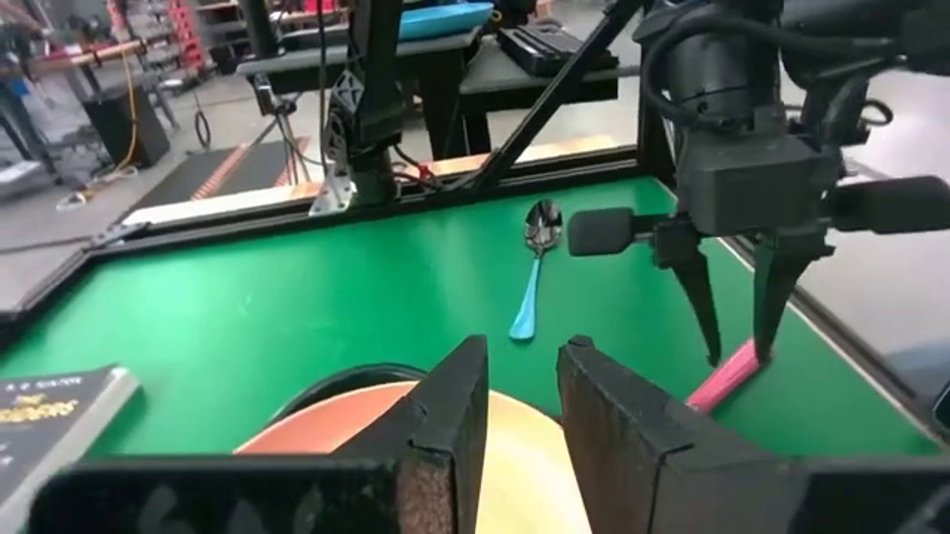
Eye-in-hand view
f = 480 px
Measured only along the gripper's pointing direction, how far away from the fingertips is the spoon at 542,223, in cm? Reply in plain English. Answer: 41.5 cm forward.
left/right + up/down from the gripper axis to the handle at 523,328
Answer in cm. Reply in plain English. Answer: The in-plane displacement from the gripper axis to the handle at 523,328 amounts to 2.7 cm right and 13.5 cm down.
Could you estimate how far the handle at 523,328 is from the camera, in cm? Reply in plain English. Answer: It's roughly 42.1 cm from the lens.
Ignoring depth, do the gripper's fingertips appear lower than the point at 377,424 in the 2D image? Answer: No.
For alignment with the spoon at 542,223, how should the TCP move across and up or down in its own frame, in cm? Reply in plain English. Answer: In the gripper frame, pointing the fingers straight at the spoon at 542,223 calls for a shift of 5.7 cm right and 7.4 cm down.
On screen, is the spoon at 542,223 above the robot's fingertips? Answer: Yes.
